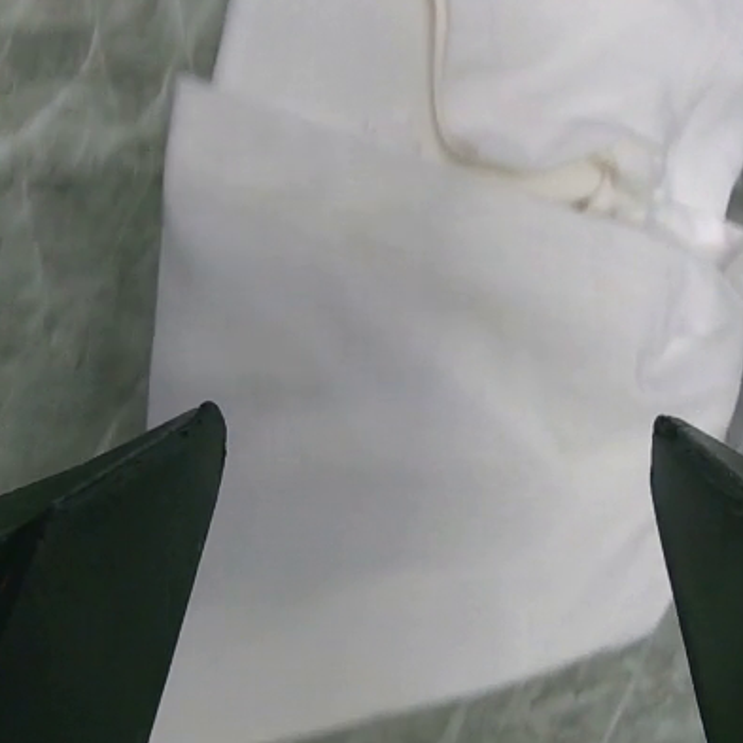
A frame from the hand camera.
axial distance tip to the cloth at (428, 358) (inches): 3.5
the cloth at (428, 358) offset from gripper (L/R) (inches): 0.3 left
